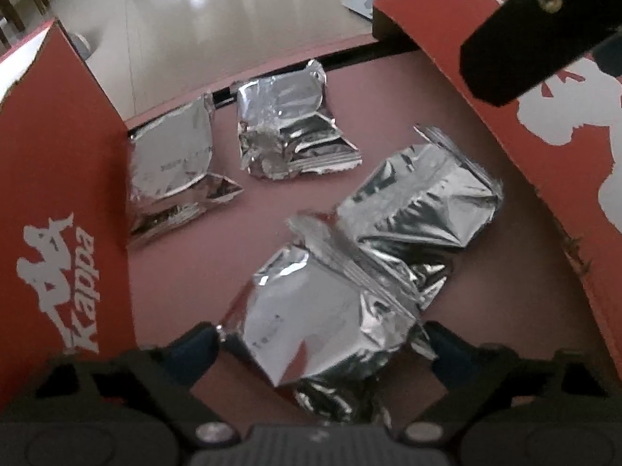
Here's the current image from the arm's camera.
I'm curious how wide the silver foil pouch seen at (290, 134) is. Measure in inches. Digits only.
2.1

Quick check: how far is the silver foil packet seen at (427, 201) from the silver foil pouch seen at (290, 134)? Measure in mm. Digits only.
82

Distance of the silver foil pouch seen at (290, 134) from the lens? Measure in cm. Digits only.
18.4

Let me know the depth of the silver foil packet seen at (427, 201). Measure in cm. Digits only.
15.2

